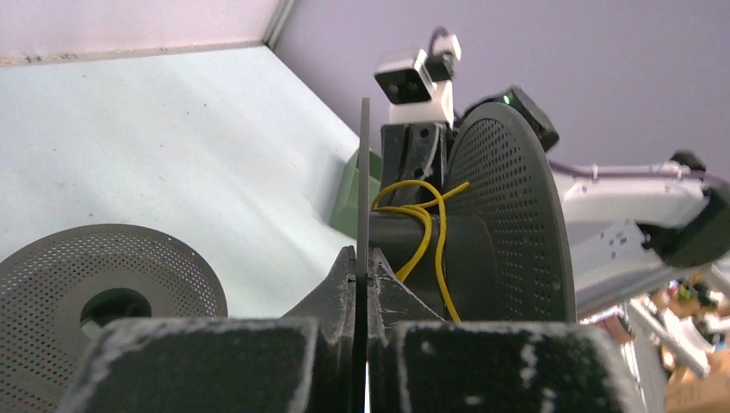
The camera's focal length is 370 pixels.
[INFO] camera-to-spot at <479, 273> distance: 17.1 cm
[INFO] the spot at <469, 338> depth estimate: 3.3 cm
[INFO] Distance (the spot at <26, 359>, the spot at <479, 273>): 35.0 cm
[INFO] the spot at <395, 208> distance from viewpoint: 26.6 cm
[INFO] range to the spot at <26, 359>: 28.7 cm
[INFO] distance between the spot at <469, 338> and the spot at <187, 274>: 41.7 cm
